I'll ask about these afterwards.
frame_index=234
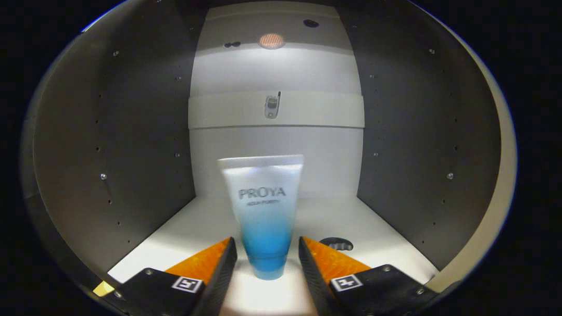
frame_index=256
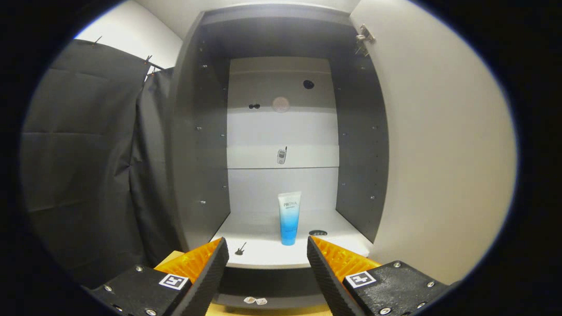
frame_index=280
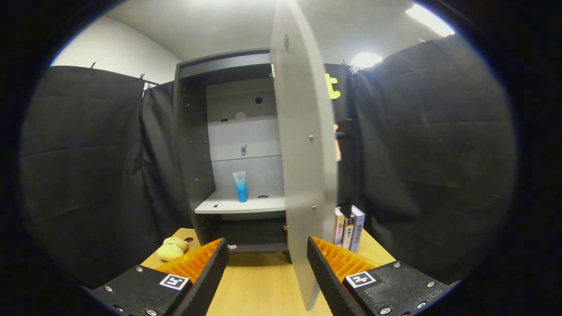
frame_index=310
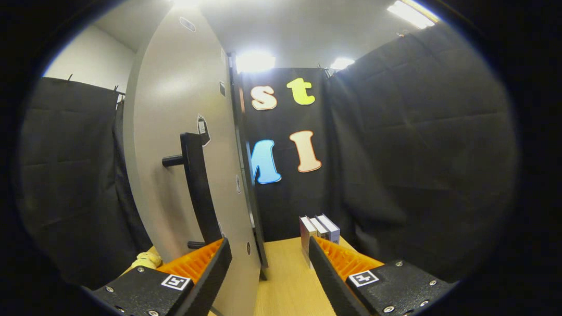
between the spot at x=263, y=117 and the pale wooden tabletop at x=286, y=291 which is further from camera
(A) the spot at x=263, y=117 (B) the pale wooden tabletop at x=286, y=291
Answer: (A) the spot at x=263, y=117
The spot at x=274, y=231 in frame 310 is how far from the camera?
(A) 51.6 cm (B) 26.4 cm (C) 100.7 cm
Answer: (C) 100.7 cm
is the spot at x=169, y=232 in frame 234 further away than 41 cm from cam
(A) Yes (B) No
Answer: (B) No
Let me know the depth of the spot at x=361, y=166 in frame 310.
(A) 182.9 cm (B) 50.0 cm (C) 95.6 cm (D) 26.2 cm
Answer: (C) 95.6 cm
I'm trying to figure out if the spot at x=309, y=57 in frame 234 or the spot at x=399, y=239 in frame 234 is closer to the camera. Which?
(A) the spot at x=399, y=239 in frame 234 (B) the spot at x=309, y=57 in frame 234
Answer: (A) the spot at x=399, y=239 in frame 234
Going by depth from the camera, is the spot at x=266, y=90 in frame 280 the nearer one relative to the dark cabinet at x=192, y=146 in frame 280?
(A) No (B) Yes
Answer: (A) No
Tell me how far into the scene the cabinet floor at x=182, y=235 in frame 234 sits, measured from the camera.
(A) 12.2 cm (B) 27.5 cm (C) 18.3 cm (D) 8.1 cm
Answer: (C) 18.3 cm
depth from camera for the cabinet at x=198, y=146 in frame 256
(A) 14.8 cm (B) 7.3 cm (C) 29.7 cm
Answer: (C) 29.7 cm
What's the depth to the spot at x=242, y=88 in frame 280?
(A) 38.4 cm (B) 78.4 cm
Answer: (B) 78.4 cm
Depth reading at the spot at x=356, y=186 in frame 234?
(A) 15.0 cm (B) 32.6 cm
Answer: (B) 32.6 cm
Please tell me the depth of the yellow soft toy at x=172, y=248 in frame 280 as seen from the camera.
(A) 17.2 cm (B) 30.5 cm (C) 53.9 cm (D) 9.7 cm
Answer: (C) 53.9 cm
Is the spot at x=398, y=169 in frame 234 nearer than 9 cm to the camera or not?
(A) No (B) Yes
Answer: (A) No
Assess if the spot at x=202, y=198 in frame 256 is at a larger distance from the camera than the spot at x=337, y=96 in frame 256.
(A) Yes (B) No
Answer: (B) No
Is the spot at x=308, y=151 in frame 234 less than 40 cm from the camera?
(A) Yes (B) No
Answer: (A) Yes
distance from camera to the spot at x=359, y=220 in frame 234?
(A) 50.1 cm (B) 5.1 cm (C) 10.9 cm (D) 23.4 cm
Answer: (D) 23.4 cm
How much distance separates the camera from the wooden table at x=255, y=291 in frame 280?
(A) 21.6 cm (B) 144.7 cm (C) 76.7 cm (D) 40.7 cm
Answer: (D) 40.7 cm
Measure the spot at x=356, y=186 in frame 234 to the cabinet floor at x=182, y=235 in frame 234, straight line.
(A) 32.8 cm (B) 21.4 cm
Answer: (A) 32.8 cm
